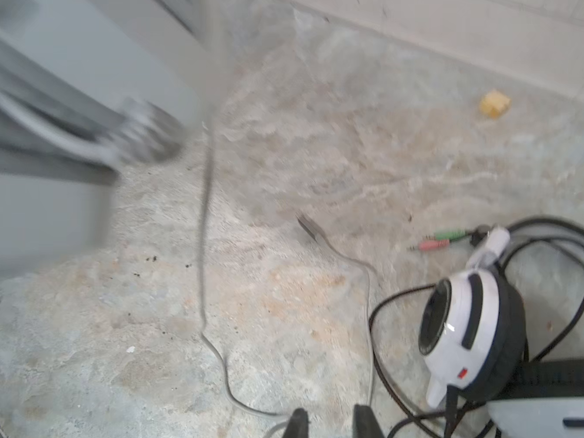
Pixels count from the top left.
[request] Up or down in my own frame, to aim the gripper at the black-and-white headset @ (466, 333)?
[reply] down
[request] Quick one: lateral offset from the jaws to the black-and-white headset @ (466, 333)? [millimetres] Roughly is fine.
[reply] right: 103 millimetres
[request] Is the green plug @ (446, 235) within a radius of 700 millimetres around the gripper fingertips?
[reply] yep
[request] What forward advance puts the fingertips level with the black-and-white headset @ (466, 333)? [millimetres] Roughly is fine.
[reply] approx. 107 millimetres
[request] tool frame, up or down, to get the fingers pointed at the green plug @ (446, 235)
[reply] down
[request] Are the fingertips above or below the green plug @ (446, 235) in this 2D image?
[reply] below
